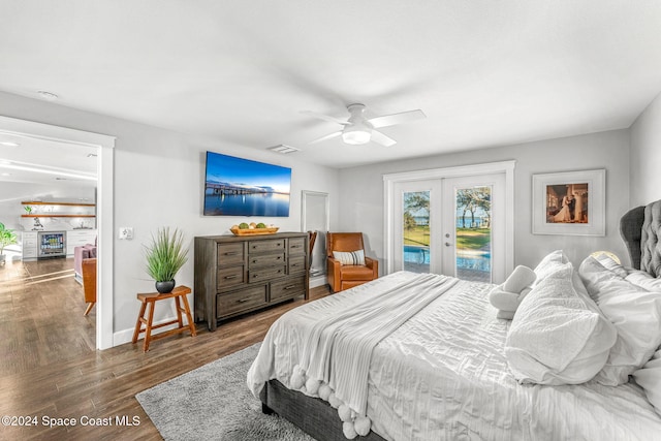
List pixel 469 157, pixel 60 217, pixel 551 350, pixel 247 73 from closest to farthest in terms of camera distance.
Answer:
pixel 551 350 → pixel 247 73 → pixel 469 157 → pixel 60 217

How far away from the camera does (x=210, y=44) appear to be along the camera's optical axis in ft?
5.31

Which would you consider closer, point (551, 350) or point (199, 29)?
point (551, 350)

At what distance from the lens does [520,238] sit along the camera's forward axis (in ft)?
12.1

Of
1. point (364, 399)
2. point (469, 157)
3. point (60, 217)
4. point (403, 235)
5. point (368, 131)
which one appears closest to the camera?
point (364, 399)

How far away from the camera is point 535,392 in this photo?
1082 mm

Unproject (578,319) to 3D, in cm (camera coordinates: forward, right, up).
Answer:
(110, 101, -40)

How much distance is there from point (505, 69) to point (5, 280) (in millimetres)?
8705

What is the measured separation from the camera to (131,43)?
5.26 feet

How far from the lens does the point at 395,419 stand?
1307mm

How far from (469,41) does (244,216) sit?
334cm

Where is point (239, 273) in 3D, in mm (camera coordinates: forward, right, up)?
(3428, -1153, -665)

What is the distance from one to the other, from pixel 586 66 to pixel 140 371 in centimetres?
411

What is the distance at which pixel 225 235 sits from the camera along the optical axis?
3.69 metres

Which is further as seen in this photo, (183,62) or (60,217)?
(60,217)

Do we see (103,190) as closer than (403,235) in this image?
Yes

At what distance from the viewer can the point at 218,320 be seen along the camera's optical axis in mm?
3309

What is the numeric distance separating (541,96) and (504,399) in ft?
7.75

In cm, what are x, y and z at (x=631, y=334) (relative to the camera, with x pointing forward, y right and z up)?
(111, 123, -46)

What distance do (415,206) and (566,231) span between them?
2.02 metres

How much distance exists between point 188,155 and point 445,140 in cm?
329

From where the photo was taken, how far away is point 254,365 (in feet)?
6.11

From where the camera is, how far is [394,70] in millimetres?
1872
